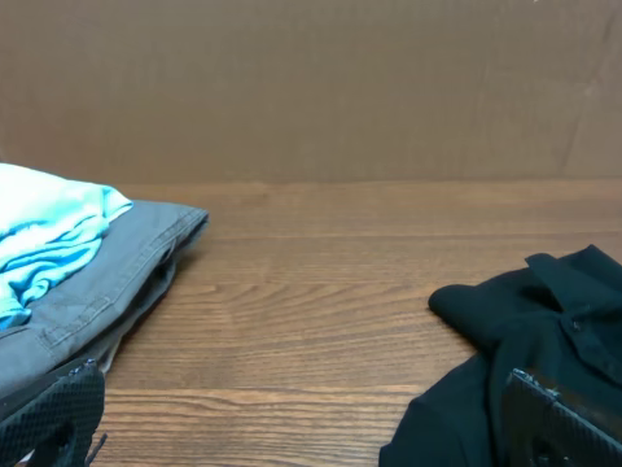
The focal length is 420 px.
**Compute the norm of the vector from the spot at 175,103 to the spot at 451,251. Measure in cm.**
39.7 centimetres

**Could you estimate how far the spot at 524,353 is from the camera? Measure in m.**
0.292 metres

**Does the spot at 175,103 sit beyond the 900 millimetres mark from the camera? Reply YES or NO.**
NO

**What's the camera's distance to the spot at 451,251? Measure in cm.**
45.4 centimetres

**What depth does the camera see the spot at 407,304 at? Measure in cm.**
37.9 centimetres

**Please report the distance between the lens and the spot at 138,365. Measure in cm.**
31.9 centimetres

